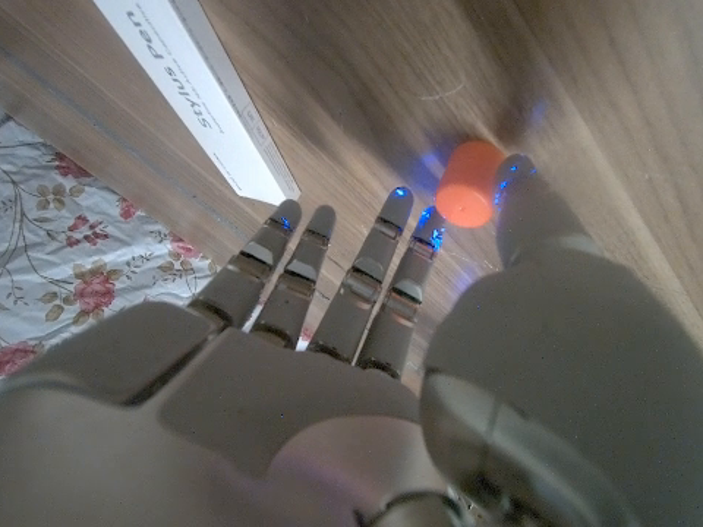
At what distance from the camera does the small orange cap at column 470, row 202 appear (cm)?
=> It's 13.3cm away.
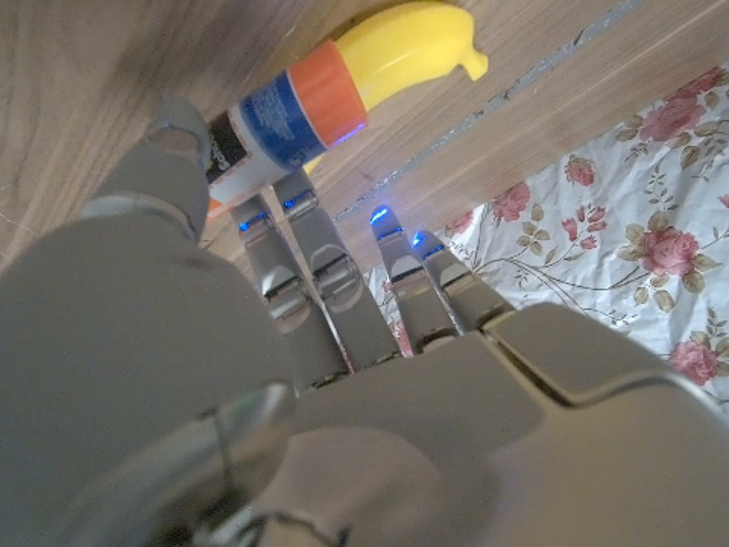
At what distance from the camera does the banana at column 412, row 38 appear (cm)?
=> It's 17.1cm away.
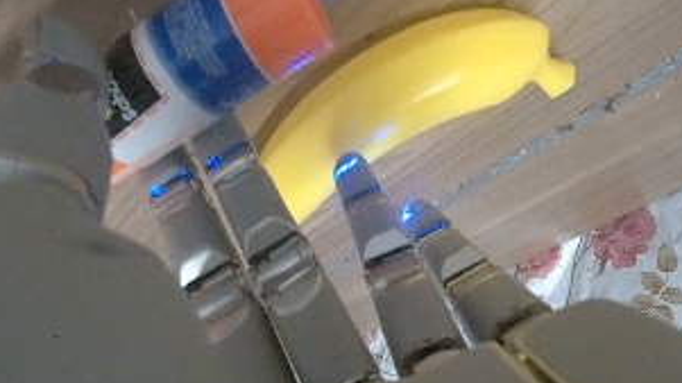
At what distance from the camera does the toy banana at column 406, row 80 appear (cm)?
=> It's 18.5cm away.
